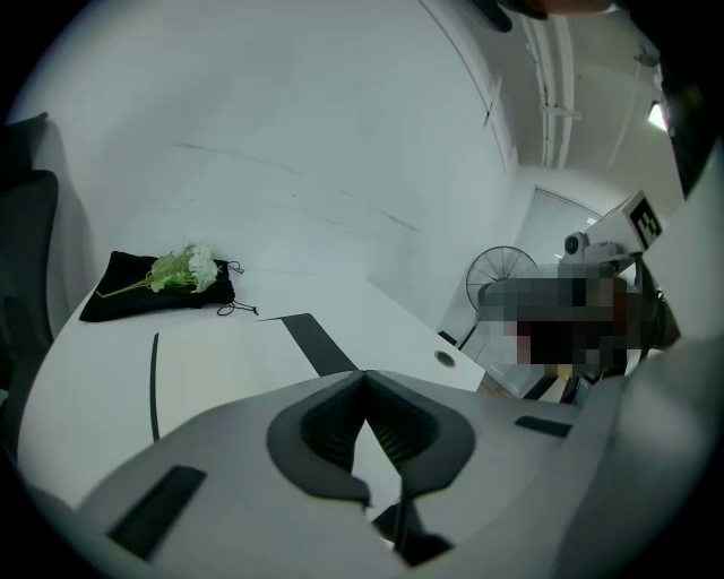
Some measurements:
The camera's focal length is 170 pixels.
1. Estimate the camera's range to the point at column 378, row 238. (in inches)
About 28.7 inches.
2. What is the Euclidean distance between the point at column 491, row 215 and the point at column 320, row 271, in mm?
My estimate is 1955 millimeters.
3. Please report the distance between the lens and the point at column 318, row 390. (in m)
About 0.075 meters.
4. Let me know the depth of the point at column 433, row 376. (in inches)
13.9 inches from the camera.
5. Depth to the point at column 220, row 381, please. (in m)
The depth is 0.172 meters.
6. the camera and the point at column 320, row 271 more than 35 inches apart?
nope
